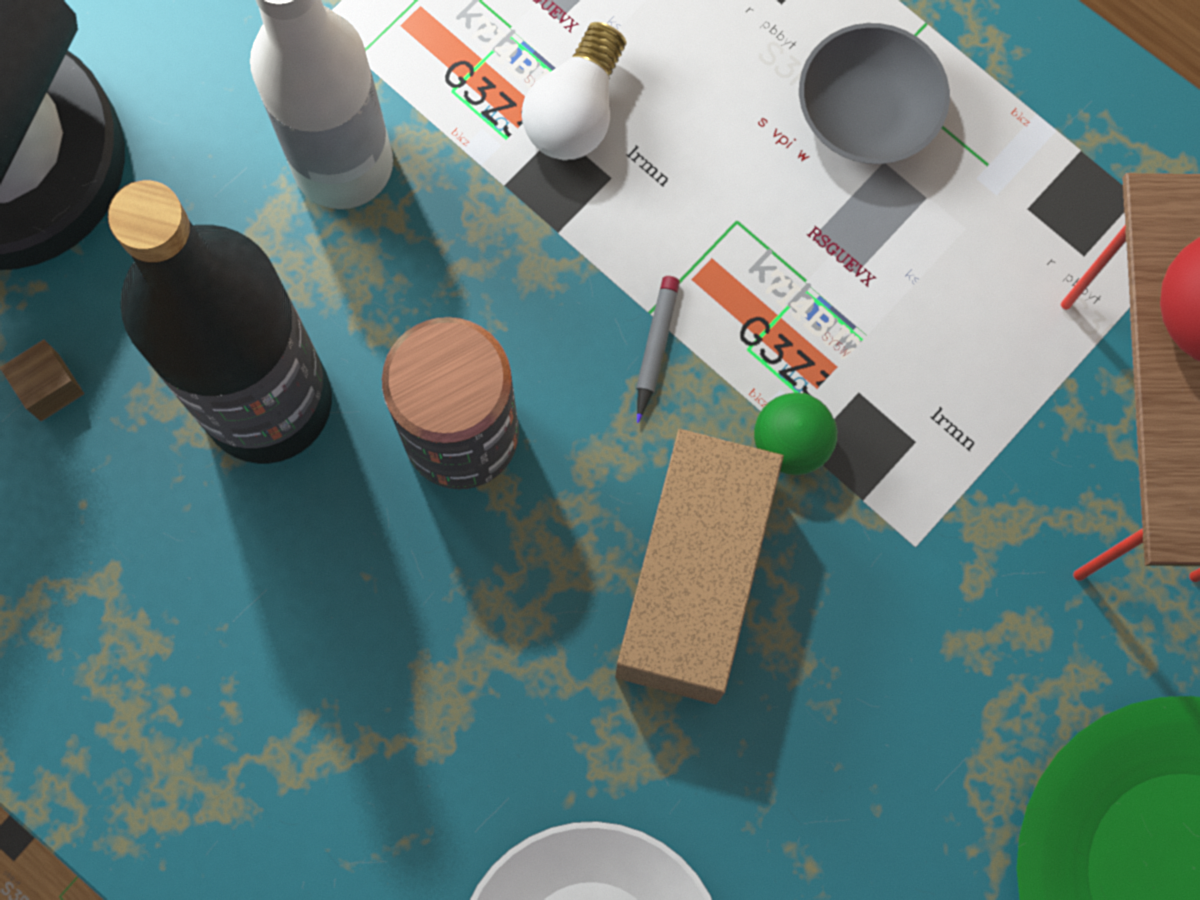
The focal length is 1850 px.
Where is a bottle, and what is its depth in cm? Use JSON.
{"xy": [219, 328], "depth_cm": 84.9}
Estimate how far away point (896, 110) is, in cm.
110.0
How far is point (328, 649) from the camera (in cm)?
102.8
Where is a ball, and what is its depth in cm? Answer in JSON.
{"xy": [796, 432], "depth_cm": 101.1}
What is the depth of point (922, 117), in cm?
109.2
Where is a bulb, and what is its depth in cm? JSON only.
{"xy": [575, 97], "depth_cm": 105.0}
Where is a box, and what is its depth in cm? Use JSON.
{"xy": [699, 567], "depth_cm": 97.2}
